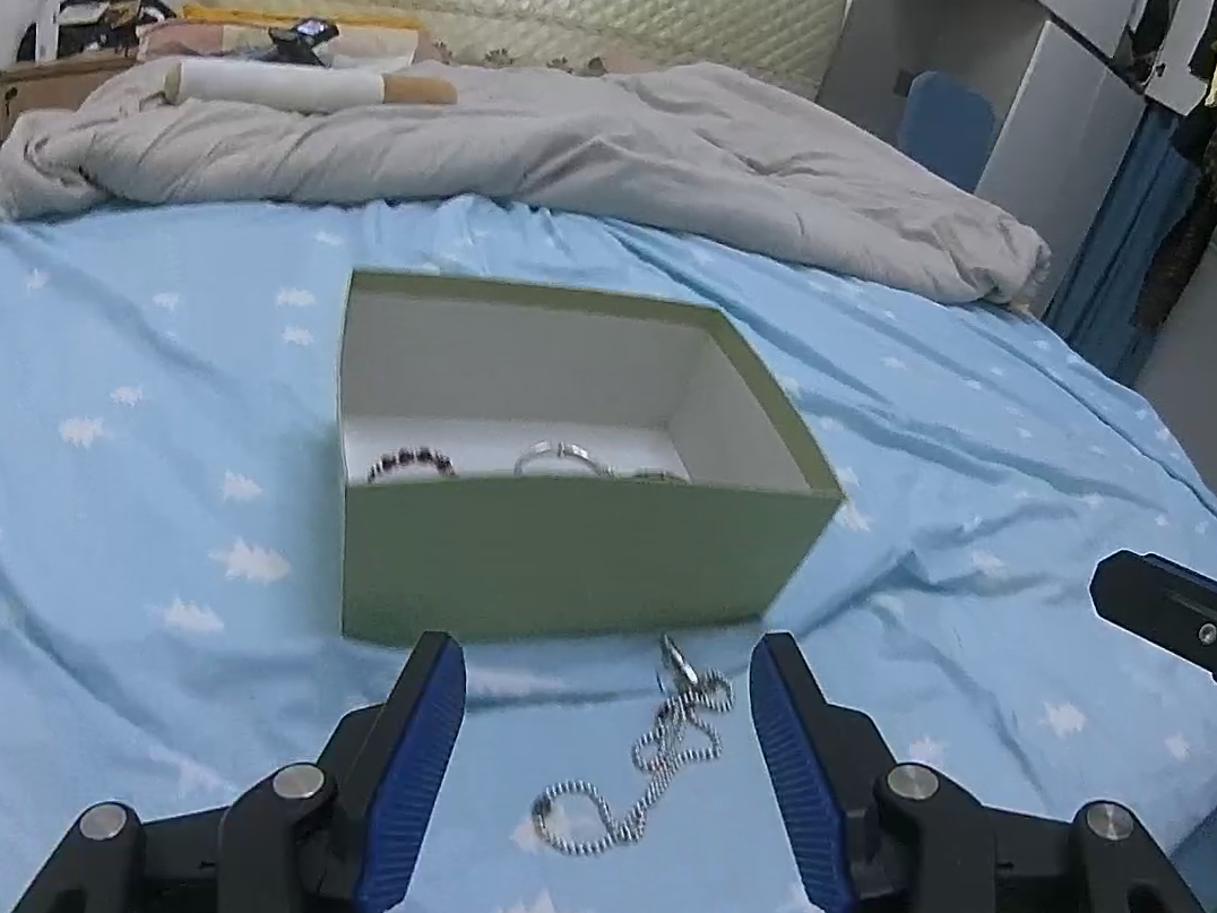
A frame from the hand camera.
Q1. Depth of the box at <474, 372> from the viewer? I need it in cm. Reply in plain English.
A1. In this image, the depth of the box at <474, 372> is roughly 44.6 cm.

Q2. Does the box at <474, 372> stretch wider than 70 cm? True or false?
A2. False.

